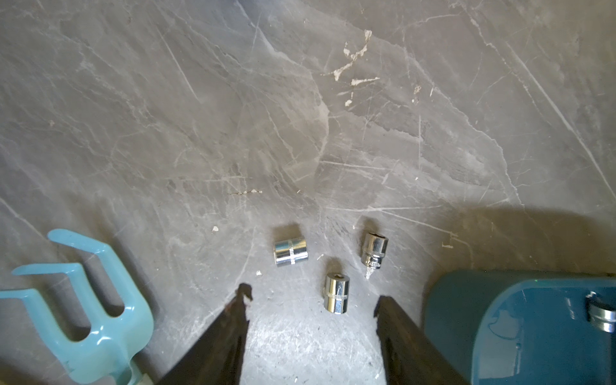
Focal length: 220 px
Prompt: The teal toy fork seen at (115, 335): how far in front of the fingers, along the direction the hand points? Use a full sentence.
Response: In the pointing direction, the distance still to close between the jaws and the teal toy fork seen at (115, 335) is 3.1 centimeters.

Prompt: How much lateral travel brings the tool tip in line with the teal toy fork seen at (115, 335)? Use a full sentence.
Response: With respect to the gripper tips, the lateral displacement of the teal toy fork seen at (115, 335) is 13.9 centimeters left.

